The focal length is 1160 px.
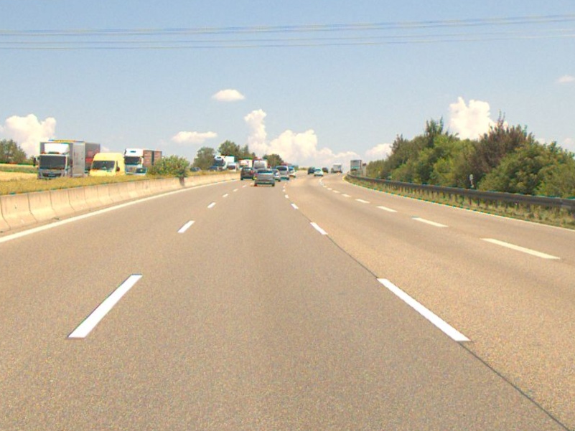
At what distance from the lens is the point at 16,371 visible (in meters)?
8.71

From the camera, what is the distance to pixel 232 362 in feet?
30.8

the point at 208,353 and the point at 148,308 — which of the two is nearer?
the point at 208,353

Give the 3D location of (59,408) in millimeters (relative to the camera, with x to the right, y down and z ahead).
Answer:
(-1476, 1188, 7509)

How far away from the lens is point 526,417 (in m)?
7.47

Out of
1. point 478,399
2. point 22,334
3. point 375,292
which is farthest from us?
point 375,292

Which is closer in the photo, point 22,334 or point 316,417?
point 316,417

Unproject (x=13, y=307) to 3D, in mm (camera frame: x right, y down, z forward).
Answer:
(-3042, 972, 12879)

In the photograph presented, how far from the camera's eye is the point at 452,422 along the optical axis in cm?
733

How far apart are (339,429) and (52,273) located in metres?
10.7

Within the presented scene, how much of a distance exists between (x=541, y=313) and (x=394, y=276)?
14.7 ft

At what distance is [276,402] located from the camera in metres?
7.86

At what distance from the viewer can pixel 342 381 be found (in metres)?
8.65

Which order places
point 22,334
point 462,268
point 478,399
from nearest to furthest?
point 478,399 < point 22,334 < point 462,268

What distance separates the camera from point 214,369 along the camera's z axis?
29.6 feet

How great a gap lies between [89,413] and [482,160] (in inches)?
2469

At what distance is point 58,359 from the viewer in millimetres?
9470

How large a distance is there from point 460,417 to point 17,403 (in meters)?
2.88

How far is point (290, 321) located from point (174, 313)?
1357 mm

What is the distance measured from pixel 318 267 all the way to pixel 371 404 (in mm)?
10841

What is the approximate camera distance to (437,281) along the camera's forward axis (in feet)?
55.2

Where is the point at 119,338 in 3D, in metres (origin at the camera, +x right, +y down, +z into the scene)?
(-1.54, 1.07, 10.65)

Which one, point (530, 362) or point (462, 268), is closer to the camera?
point (530, 362)
